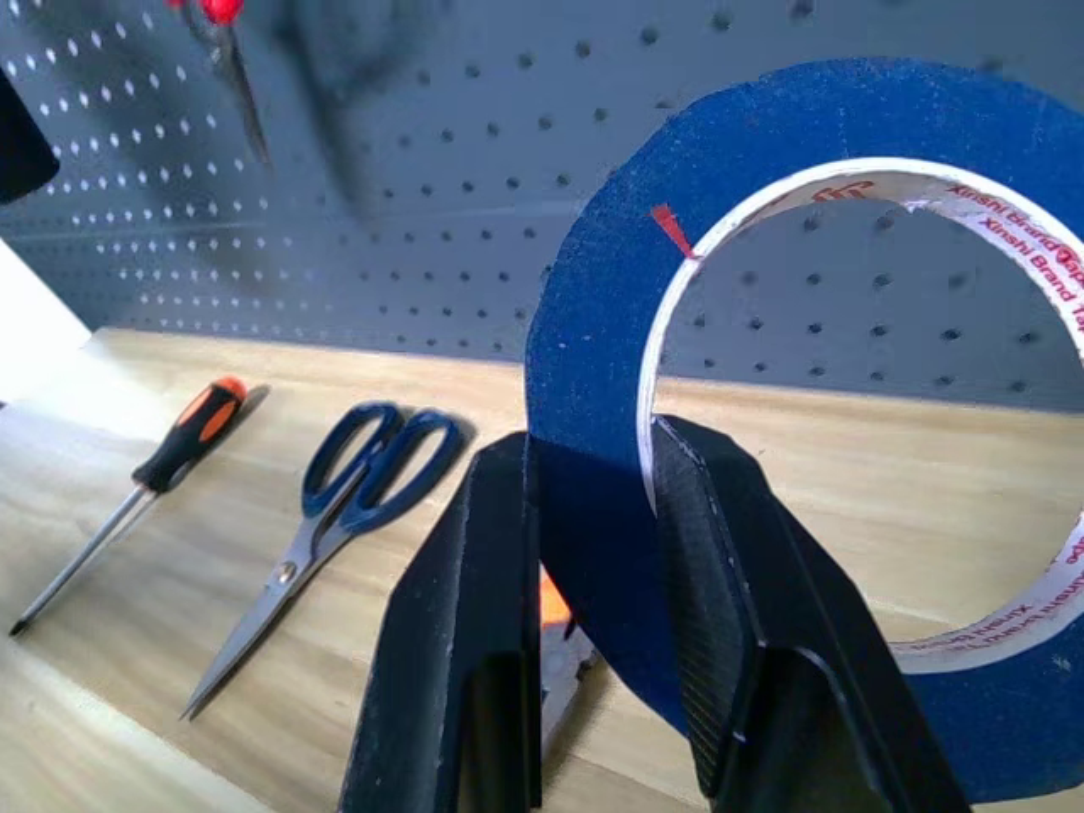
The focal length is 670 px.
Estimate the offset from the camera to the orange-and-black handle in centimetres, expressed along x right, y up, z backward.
(-21.6, -0.7, -43.4)
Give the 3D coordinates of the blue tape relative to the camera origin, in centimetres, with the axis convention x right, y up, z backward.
(6.6, -4.5, -9.3)
